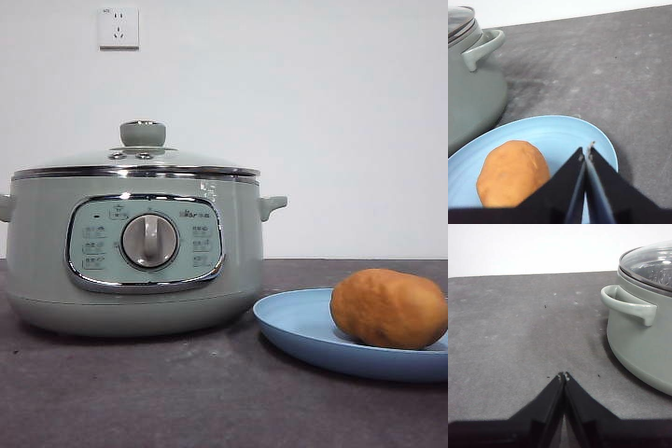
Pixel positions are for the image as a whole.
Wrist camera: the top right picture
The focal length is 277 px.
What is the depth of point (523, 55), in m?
0.618
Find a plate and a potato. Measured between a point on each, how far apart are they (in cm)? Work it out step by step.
Plate: at (556, 132), depth ≈ 34.4 cm
Potato: at (513, 173), depth ≈ 22.9 cm
Offset across the image ≈ 3.1 cm
Depth offset = 34.4 − 22.9 = 11.5 cm
Total distance = √(offset across the image² + depth offset²) = √(3.1² + 11.5²) = 11.9 cm
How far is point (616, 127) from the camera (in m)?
0.344
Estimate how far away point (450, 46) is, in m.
0.312
